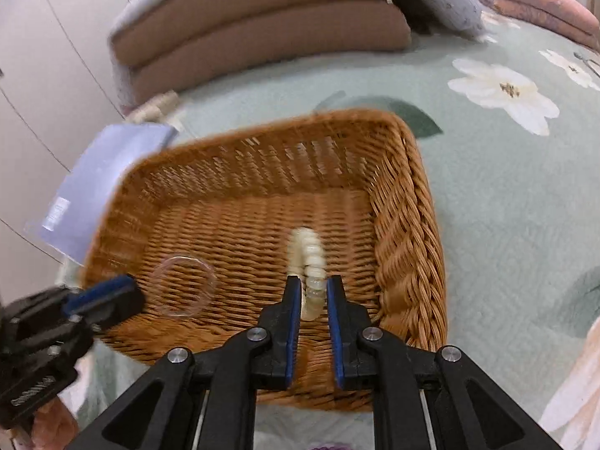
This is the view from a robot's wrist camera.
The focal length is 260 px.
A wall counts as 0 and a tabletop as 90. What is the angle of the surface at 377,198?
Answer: 26°
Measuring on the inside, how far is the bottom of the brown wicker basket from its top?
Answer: 5.3cm
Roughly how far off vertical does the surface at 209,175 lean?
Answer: 21°
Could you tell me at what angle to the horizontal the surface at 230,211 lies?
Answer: 3°
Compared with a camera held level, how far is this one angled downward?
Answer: 56°
